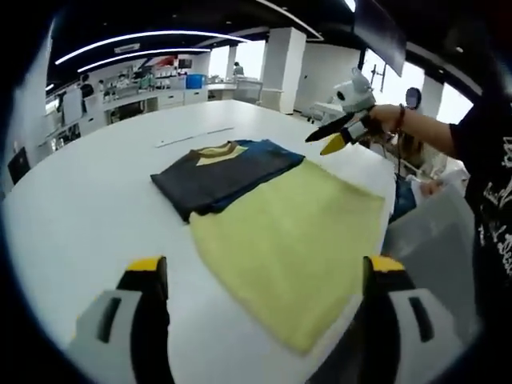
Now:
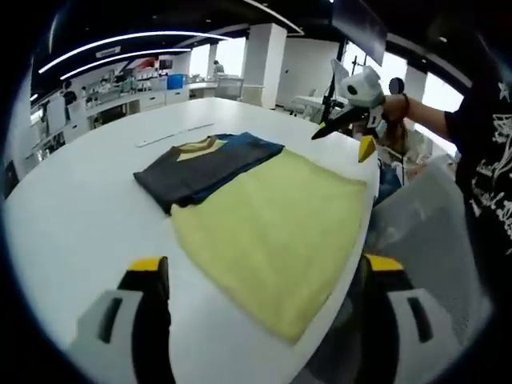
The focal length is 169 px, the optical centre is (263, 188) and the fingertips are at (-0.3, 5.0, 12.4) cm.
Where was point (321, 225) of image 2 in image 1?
[338, 239]
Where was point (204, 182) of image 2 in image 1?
[224, 190]
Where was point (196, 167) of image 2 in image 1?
[216, 173]
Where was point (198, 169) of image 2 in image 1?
[217, 175]
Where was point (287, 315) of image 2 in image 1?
[300, 328]
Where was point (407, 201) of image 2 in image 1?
[423, 220]
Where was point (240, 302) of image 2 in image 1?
[255, 314]
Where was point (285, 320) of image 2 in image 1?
[297, 332]
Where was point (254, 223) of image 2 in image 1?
[272, 234]
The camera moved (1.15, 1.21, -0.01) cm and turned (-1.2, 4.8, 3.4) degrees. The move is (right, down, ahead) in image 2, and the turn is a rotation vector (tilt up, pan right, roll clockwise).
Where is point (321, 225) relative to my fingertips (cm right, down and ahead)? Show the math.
Match in image 1: (338, 239)
Lens distortion: small
Without the rotation = (338, 239) rotated by (1.2, -4.8, -3.4) degrees = (324, 230)
Disparity in y = 230 - 225 = 5 px, too small to triangulate
Depth by eye ≈ 25.1 cm
Right of the camera ≈ 9.2 cm
Down from the camera ≈ 5.8 cm
Offset = (right, down, depth) - fingertips = (9.2, 5.8, 25.1) - (-0.3, 5.0, 12.4) = (9.5, 0.8, 12.7) cm
If I closed now, would that point be between the fingertips? no
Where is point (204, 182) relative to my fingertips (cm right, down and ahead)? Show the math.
Match in image 1: (224, 190)
Lens distortion: small
Without the rotation = (224, 190) rotated by (1.2, -4.8, -3.4) degrees = (209, 189)
Disparity in y = 189 - 182 = 7 px, too small to triangulate
Depth by eye ≈ 28.8 cm
Right of the camera ≈ -10.4 cm
Down from the camera ≈ -1.1 cm
Offset = (right, down, depth) - fingertips = (-10.4, -1.1, 28.8) - (-0.3, 5.0, 12.4) = (-10.1, -6.1, 16.4) cm
If I closed now, would that point be between the fingertips? no
